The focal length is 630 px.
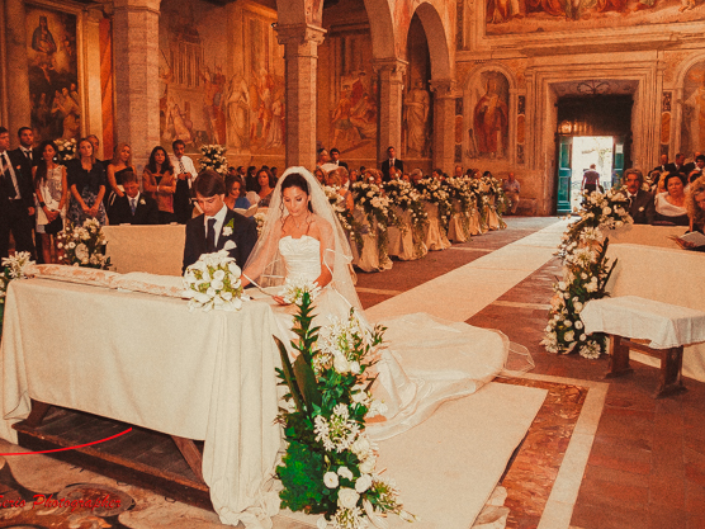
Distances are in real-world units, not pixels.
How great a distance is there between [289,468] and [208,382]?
21.9 inches

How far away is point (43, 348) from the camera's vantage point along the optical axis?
3614mm

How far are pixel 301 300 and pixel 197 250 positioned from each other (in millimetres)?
1899

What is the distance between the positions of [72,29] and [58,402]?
13.1 meters

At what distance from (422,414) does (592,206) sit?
3.64 meters

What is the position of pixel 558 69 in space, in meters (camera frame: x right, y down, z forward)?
(6.72, -6.39, 20.54)

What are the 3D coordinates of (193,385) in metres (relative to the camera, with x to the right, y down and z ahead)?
(-0.77, 0.58, 3.05)

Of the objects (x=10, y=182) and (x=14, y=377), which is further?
(x=10, y=182)

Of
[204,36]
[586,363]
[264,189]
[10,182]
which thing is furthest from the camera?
[204,36]

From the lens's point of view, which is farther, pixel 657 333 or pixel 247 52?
pixel 247 52

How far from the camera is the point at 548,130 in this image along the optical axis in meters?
21.2

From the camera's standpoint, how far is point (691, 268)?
512 cm

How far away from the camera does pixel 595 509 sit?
3.12m

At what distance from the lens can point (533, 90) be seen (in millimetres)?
20884

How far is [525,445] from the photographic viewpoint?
3825 millimetres

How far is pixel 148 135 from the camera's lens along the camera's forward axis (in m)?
8.66

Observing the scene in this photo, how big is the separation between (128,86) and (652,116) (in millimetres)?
16882

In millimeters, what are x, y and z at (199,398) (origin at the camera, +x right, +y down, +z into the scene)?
(-738, 647, 3033)

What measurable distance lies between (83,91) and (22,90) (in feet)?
6.32

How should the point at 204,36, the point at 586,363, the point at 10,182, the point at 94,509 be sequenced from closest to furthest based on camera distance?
the point at 94,509
the point at 586,363
the point at 10,182
the point at 204,36

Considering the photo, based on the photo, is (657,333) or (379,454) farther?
(657,333)

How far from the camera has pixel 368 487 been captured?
9.01ft

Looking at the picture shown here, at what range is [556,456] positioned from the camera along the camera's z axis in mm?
3699
